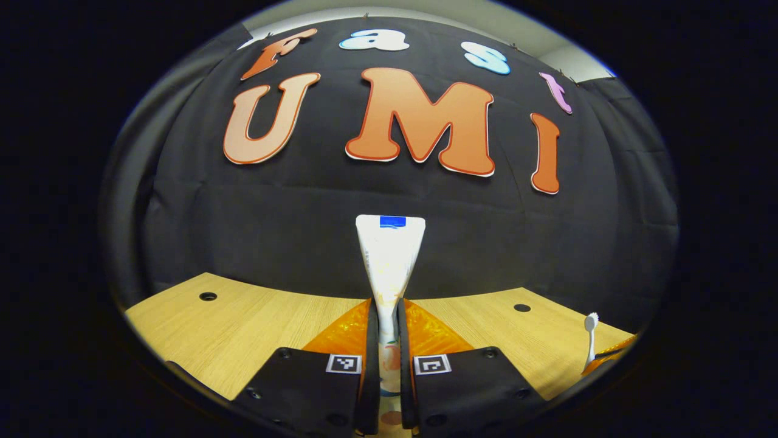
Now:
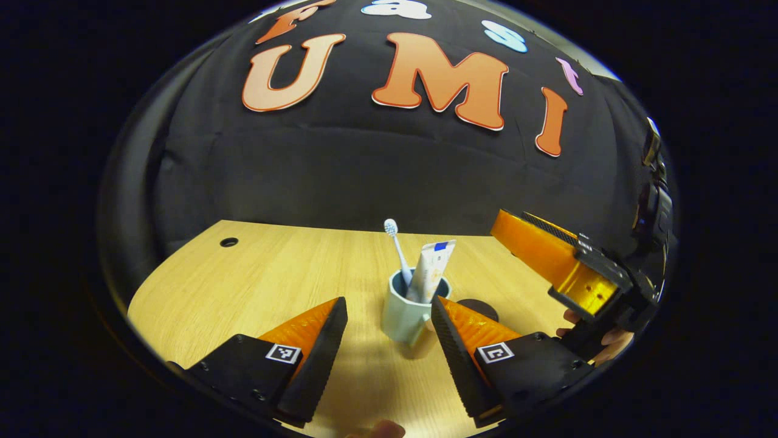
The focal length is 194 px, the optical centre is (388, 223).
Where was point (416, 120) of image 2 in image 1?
[395, 175]
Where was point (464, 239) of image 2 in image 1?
[460, 302]
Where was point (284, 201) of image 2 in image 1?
[262, 262]
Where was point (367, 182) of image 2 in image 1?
[346, 247]
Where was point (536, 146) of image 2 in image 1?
[532, 187]
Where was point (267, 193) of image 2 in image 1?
[246, 252]
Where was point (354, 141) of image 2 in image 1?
[329, 202]
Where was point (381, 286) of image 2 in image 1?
hidden
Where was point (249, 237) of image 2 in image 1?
[228, 295]
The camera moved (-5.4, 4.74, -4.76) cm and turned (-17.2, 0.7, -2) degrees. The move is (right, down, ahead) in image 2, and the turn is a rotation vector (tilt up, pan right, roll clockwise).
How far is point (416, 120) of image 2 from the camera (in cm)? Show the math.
Same point in image 1: (395, 175)
Lens distortion: too large to triangulate
Estimated depth ≈ 44.2 cm
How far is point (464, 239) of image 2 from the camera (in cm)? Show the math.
Same point in image 1: (460, 302)
Lens distortion: too large to triangulate
Estimated depth ≈ 61.4 cm
